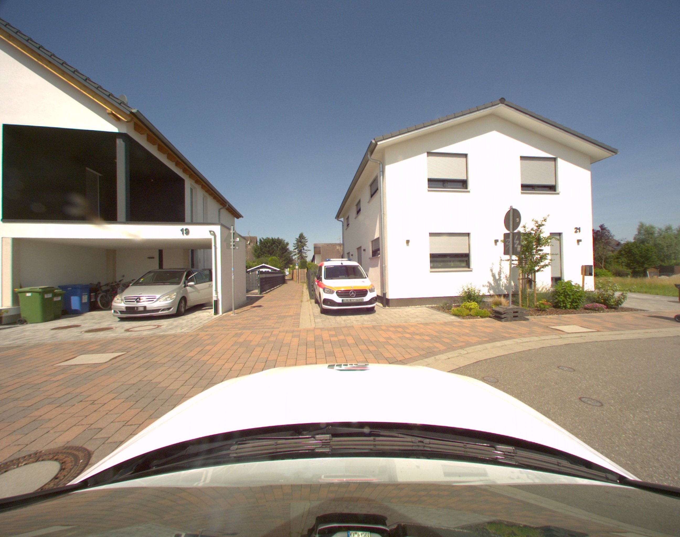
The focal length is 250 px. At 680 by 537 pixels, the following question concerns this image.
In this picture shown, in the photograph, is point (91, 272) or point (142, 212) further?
point (142, 212)

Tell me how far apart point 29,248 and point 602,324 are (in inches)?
658

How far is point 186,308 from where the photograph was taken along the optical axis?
878cm

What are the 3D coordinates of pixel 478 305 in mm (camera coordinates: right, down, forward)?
(4647, 1318, 8827)

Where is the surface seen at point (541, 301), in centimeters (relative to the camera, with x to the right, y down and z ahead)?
(619, 106, 799)

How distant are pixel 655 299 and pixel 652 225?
66.2 metres

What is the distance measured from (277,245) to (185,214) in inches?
1234

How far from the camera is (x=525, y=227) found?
26.5ft

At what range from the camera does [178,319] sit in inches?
299

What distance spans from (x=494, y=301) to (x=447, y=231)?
291cm

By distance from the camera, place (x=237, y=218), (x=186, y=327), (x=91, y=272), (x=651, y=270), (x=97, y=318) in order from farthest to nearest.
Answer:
(x=651, y=270) → (x=237, y=218) → (x=91, y=272) → (x=97, y=318) → (x=186, y=327)

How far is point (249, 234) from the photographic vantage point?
5591 centimetres

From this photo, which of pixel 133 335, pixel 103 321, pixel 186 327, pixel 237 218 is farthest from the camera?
pixel 237 218

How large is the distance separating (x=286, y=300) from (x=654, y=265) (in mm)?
66608

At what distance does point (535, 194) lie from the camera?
10.1 m

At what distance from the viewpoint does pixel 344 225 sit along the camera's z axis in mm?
20466

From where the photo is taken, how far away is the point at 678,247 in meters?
43.1

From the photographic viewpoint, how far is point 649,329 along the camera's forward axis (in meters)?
5.66

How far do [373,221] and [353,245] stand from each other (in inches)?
205

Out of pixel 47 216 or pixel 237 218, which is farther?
pixel 237 218

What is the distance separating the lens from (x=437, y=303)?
28.6 feet

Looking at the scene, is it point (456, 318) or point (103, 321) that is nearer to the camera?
point (456, 318)

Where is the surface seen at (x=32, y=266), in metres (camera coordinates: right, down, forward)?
(-10.19, -0.01, 8.31)
